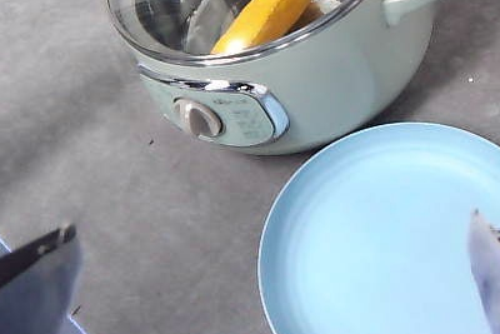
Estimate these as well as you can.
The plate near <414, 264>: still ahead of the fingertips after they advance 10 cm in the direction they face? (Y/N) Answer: Y
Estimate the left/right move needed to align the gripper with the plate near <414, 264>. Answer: Roughly 9.2 cm to the right.
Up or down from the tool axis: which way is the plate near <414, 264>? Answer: It's down in the gripper's frame.
